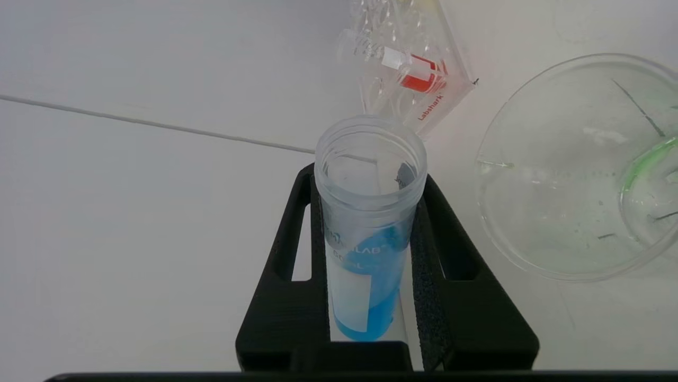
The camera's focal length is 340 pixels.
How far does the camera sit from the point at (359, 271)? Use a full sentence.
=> Seen from the camera, the point at (359, 271) lies at a depth of 12.1 centimetres.
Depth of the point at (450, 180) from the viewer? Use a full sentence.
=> Seen from the camera, the point at (450, 180) lies at a depth of 35.7 centimetres.
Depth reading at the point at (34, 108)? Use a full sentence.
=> The point at (34, 108) sits 32.5 centimetres from the camera.
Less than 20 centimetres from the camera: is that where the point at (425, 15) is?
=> No.
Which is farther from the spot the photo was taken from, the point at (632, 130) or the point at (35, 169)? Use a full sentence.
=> Of the two, the point at (632, 130) and the point at (35, 169), the farther is the point at (35, 169).
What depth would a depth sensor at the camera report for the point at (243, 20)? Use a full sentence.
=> The distance between the camera and the point at (243, 20) comes out to 49.2 centimetres.
